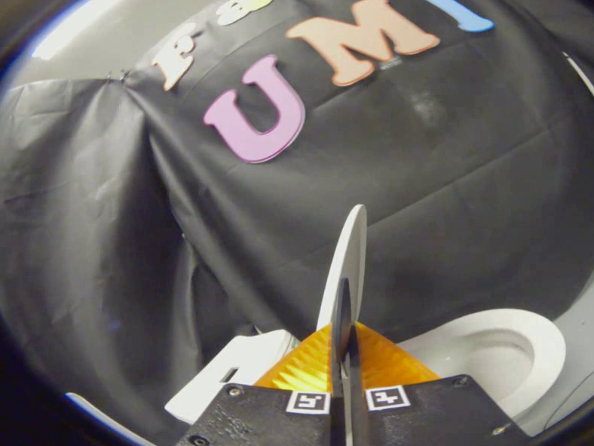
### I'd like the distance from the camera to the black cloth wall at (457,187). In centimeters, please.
44.6

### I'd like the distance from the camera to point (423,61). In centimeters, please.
39.2

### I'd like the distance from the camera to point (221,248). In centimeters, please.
67.0

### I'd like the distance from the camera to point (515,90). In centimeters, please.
31.5

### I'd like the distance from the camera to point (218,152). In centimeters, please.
66.0

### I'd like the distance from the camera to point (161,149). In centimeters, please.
72.6

